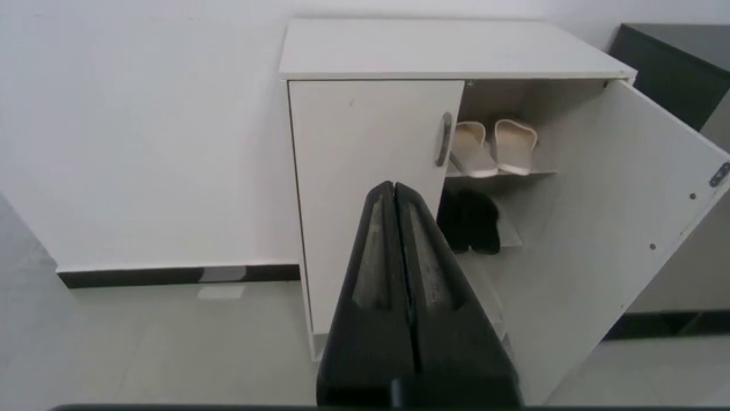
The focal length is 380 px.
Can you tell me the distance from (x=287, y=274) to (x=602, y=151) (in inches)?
33.99

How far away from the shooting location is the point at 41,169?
842 mm

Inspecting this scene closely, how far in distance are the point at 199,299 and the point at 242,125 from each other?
0.56 meters

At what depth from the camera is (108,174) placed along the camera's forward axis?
2.839 ft

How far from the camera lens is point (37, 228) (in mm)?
944

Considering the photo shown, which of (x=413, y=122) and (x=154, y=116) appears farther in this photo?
(x=154, y=116)

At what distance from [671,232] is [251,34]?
751 mm

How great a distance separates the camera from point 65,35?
0.67 m

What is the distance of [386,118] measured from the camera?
552mm

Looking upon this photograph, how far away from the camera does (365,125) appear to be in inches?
21.84

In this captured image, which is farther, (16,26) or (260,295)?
(260,295)

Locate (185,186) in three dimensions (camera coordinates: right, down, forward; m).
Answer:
(-0.437, -0.045, 0.909)

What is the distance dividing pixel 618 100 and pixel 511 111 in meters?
0.30

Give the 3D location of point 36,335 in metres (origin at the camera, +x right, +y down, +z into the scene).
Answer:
(-0.872, 0.345, 0.975)

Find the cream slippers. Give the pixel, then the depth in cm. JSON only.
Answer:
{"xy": [515, 148], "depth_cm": 74.0}

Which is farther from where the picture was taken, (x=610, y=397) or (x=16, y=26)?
(x=610, y=397)

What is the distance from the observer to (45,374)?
0.90 meters

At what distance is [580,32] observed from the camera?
76.3 centimetres
